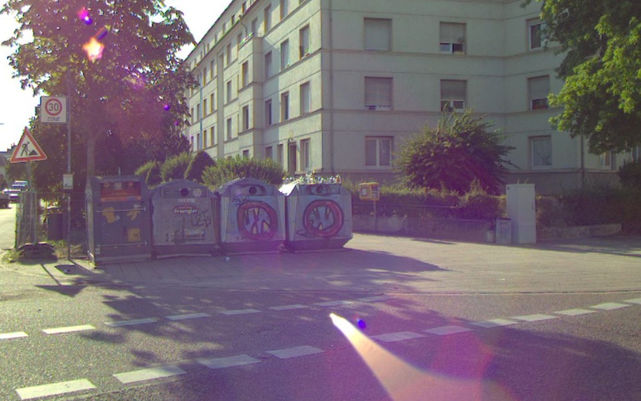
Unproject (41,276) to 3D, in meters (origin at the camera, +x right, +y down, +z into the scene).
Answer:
(-4.71, 1.25, 10.44)

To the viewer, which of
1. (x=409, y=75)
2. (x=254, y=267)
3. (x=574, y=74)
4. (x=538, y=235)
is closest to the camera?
(x=254, y=267)

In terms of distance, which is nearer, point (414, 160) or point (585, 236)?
point (585, 236)

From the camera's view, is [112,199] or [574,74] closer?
[112,199]

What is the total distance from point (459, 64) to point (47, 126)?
23265 mm

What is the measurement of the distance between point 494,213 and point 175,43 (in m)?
9.03

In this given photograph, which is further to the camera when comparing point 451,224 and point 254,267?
point 451,224

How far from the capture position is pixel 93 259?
12.9 meters

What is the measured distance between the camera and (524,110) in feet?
120

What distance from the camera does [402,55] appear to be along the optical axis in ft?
115

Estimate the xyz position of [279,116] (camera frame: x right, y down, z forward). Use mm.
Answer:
(-2594, -4974, 39699)

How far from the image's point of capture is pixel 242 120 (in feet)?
151

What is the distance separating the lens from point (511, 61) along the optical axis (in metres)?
36.9

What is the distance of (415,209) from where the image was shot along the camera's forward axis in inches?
741

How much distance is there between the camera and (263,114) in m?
43.2

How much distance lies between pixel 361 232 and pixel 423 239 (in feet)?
7.53

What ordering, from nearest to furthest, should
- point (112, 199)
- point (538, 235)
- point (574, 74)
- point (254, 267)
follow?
point (254, 267)
point (112, 199)
point (538, 235)
point (574, 74)

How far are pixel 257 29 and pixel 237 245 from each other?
32150 mm

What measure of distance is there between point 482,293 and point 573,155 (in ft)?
91.3

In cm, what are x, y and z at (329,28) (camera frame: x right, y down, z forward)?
(42, -856, 3366)

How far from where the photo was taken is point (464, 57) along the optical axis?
36.5m

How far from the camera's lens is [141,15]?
47.4 ft

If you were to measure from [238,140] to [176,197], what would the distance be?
3314 centimetres
